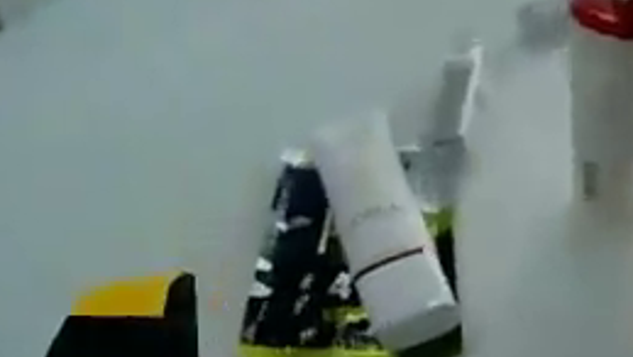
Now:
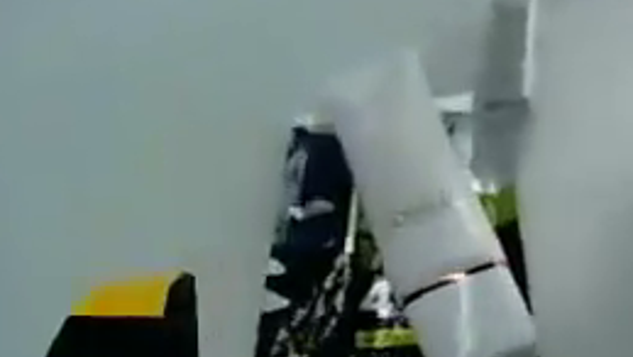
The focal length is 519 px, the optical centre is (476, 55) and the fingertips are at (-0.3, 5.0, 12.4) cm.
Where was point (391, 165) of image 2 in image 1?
[354, 184]
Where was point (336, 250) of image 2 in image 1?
[311, 252]
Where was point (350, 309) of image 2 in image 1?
[319, 293]
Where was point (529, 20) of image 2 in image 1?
[471, 79]
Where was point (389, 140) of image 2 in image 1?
[355, 168]
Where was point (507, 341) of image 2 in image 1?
[428, 304]
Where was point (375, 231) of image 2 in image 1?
[341, 235]
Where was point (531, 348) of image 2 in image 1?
[449, 312]
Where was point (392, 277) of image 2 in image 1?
[351, 266]
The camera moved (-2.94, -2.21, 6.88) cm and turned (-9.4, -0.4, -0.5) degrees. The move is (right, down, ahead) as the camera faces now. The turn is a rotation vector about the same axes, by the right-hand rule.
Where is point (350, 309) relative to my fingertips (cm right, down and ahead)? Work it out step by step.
Match in image 1: (319, 293)
Lens distortion: significant, but it mostly cancels in the depth
With the camera's turn undone = (319, 293) rotated by (9.4, 0.4, 0.5) degrees = (330, 195)
Parallax in y = 195 - 309 = -114 px
Pixels from centre = 195 - 55 = 140 px
Depth = (focal length * move down - pixels from centre * move ahead) / parallax = (519 * (-2.21) - 140 * 6.88) / (-114) = (-1146.99 - 963.2) / (-114) = -2110.19 / (-114) = 18.5 cm
Right of the camera ≈ -5.0 cm
Down from the camera ≈ 10.1 cm
From the fingertips = (right, down, depth) - fingertips = (-5.0, 10.1, 18.5) - (-0.3, 5.0, 12.4) = (-4.7, 5.1, 6.1) cm
Is that point where the fingertips would close? no
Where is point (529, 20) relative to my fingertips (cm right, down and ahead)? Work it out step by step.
Match in image 1: (471, 79)
Lens distortion: small
With the camera's turn undone = (471, 79) rotated by (9.4, 0.4, 0.5) degrees = (475, -6)
Parallax in x = 475 - 529 = -54 px
Pixels from centre = 475 - 476 = -1 px
Depth = (focal length * move right - pixels from centre * move ahead) / parallax = (519 * (-2.94) - (-1) * 6.88) / (-54) = (-1525.86 - (-6.88)) / (-54) = -1518.98 / (-54) = 28.1 cm
Right of the camera = (x - centre x) * depth / focal length = (529 - 476) * 28.1 / 519 = 2.9 cm
Down from the camera = (y - centre y) * depth / focal length = (20 - 55) * 28.1 / 519 = -1.9 cm
From the fingertips = (right, down, depth) - fingertips = (2.9, -1.9, 28.1) - (-0.3, 5.0, 12.4) = (3.2, -6.9, 15.7) cm
Is that point where the fingertips would close? no
